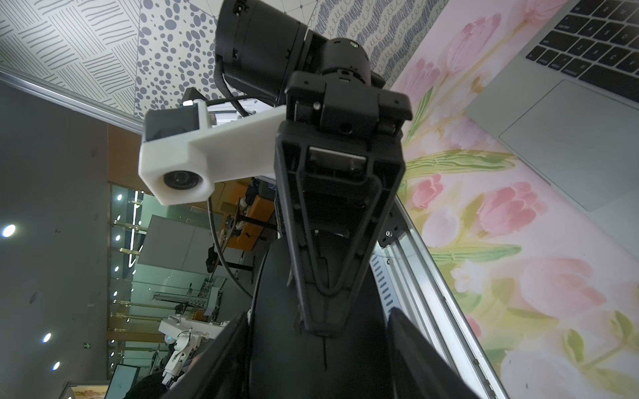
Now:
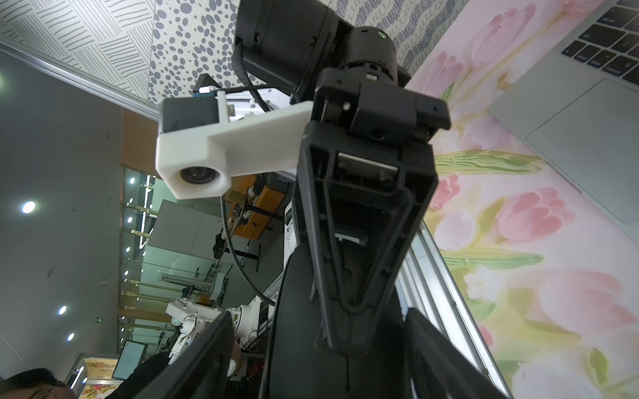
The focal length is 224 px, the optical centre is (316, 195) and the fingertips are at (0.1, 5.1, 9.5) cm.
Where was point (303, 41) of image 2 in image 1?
[278, 54]
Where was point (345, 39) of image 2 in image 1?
[320, 50]
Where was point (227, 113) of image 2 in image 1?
[208, 121]
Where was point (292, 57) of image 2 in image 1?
[269, 69]
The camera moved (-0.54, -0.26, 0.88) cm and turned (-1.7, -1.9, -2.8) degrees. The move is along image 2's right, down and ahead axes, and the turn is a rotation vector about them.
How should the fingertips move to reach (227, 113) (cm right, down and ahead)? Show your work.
In image 1: (208, 121)
Lens distortion: small
Without the rotation = (208, 121) rotated by (1.7, 1.9, 2.8) degrees = (220, 110)
Parallax in x = 220 - 227 = -7 px, too small to triangulate
Estimated depth ≈ 12.4 cm
Right of the camera ≈ -4.9 cm
Down from the camera ≈ -4.2 cm
From the fingertips = (right, down, depth) - fingertips = (-4.9, -4.2, 12.4) - (0.1, 5.1, 9.5) = (-5.0, -9.3, 2.9) cm
Between the fingers? no
